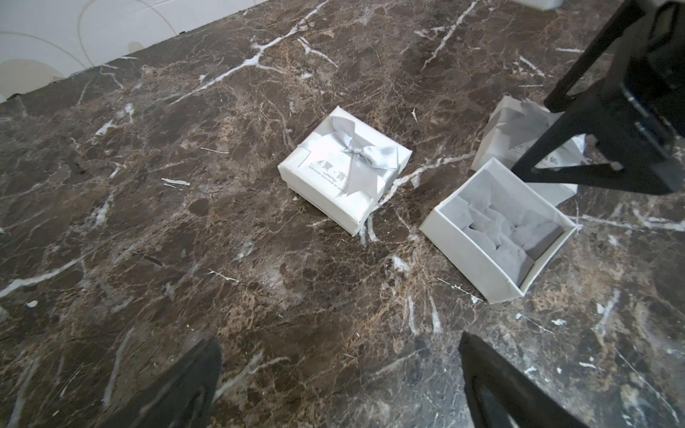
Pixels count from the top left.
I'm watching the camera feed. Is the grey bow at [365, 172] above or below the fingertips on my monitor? Above
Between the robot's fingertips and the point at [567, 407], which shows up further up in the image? The robot's fingertips
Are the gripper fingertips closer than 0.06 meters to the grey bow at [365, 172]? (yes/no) No
